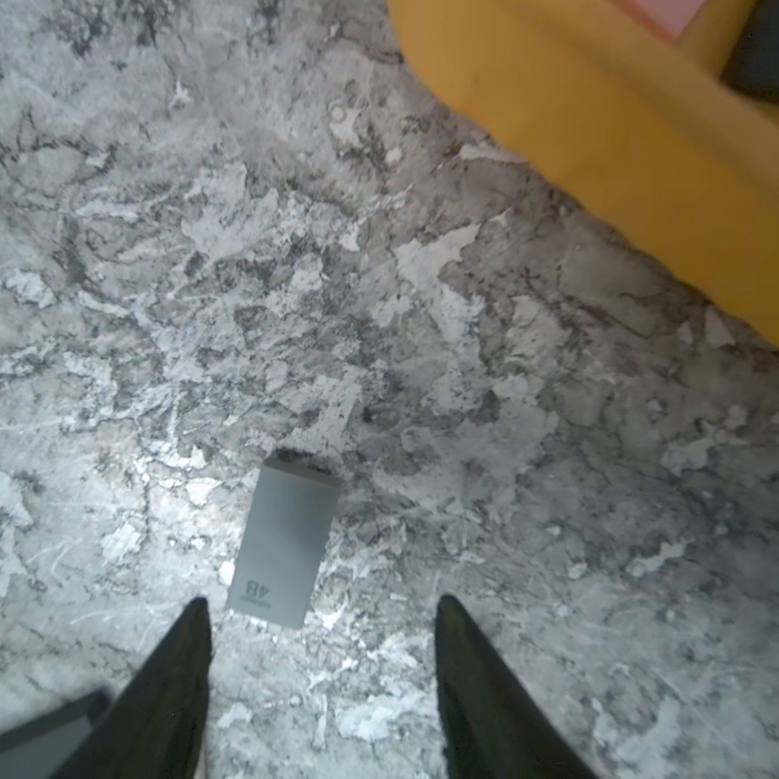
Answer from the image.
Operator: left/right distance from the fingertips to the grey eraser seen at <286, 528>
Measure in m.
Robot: Around 0.013 m to the left.
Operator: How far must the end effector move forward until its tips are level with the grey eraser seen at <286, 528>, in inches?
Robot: 1.5 in forward.
